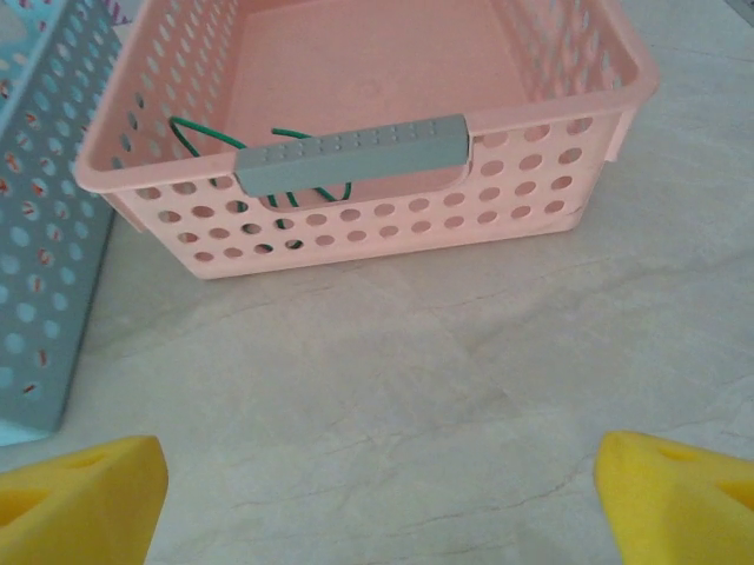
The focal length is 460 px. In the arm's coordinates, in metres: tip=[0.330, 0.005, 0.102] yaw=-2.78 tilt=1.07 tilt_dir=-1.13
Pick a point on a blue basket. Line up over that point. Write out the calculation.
Blue basket: at (35, 236)
Where the gripper would land: (414, 522)
Error right in the image ≈ -0.161 m
Error up in the image ≈ 0.112 m
Image right, in the arm's axes = (cos(yaw), sin(yaw)) = (cos(-2.78), sin(-2.78)) = (-0.935, -0.354)
Image up, in the arm's axes = (-sin(yaw), cos(yaw)) = (0.354, -0.935)
Move = error right × image right + error up × image up = -0.161 × (-0.935, -0.354) + 0.112 × (0.354, -0.935) = (0.190, -0.048) m
Goal = tip + move = (0.330, 0.005) + (0.190, -0.048) = (0.520, -0.043) m
Length of the move = √(0.190² + (-0.048)²) = 0.196 m
Lined up before moving (within 0.02 m)? 0.196 ≥ 0.02, so no
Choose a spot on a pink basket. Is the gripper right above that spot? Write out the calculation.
Pink basket: at (389, 230)
Where the gripper would land: (414, 522)
Error right in the image ≈ -0.002 m
Error up in the image ≈ 0.115 m
Image right, in the arm's axes = (cos(yaw), sin(yaw)) = (cos(-2.78), sin(-2.78)) = (-0.935, -0.354)
Image up, in the arm's axes = (-sin(yaw), cos(yaw)) = (0.354, -0.935)
Move = error right × image right + error up × image up = -0.002 × (-0.935, -0.354) + 0.115 × (0.354, -0.935) = (0.043, -0.107) m
Goal = tip + move = (0.330, 0.005) + (0.043, -0.107) = (0.373, -0.102) m
Length of the move = √(0.043² + (-0.107)²) = 0.115 m
Lined up (within 0.02 m)? 0.115 ≥ 0.02, so no
